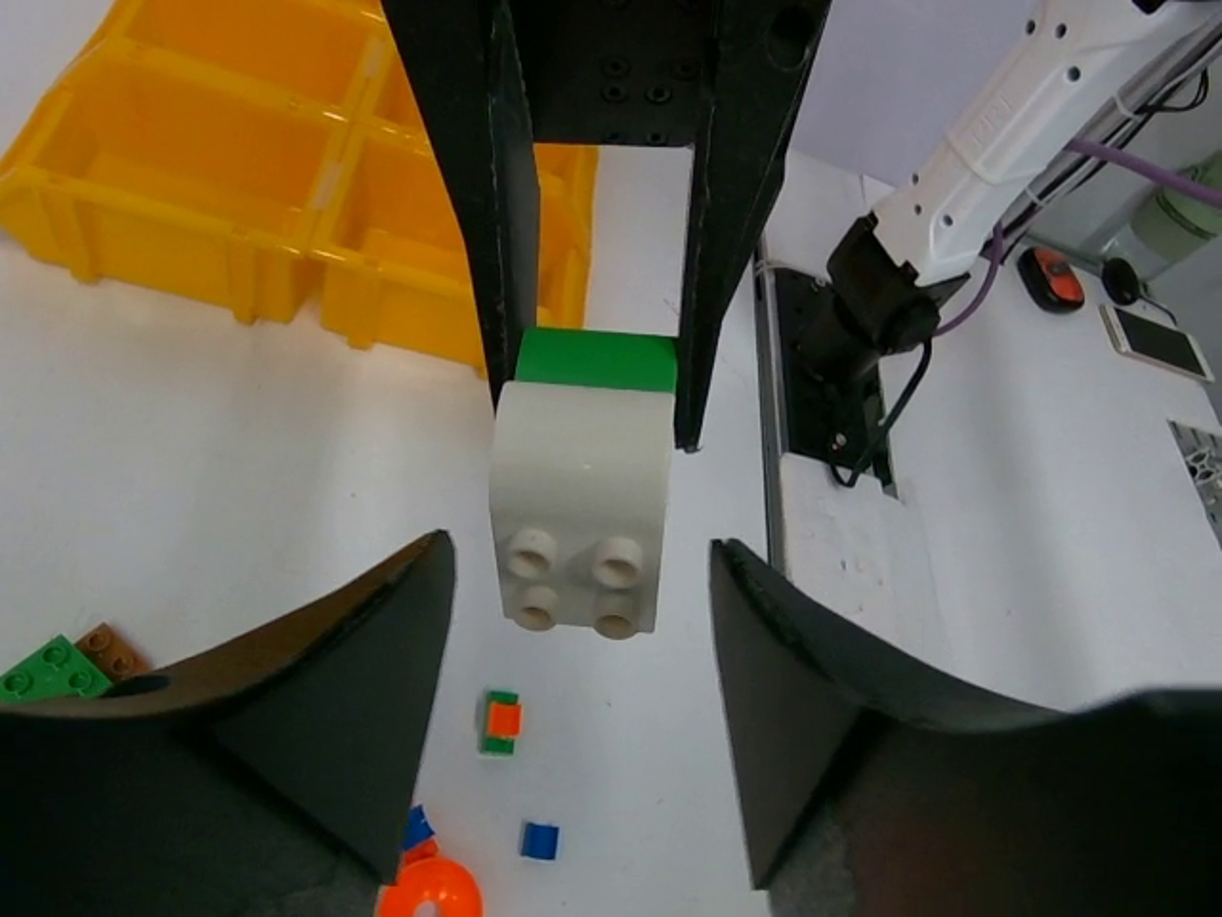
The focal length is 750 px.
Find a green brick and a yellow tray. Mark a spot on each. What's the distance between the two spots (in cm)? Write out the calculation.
Green brick: pixel (558, 354), depth ~ 14.3 cm
Yellow tray: pixel (226, 153), depth ~ 48.0 cm
Gap across the image ~ 29.8 cm
Depth gap = 48.0 - 14.3 = 33.7 cm
Distance = sqrt(gap across the image**2 + depth gap**2) = sqrt(29.8**2 + 33.7**2) = 45.0 cm
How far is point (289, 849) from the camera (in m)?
0.077
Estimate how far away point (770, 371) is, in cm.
60.6
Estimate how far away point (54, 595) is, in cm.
35.4
